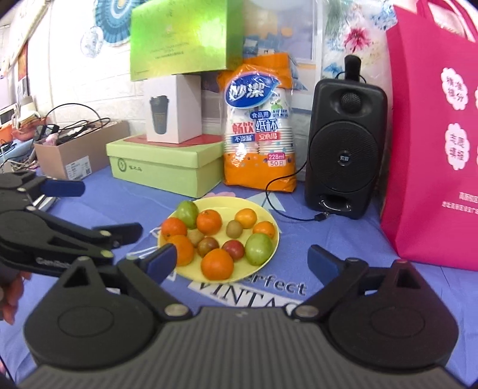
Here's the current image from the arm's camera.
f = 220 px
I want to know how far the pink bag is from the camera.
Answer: 9.4 inches
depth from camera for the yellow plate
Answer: 16.2 inches
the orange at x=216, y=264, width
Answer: 1.6 inches
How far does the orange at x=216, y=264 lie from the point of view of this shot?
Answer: 10.5 inches
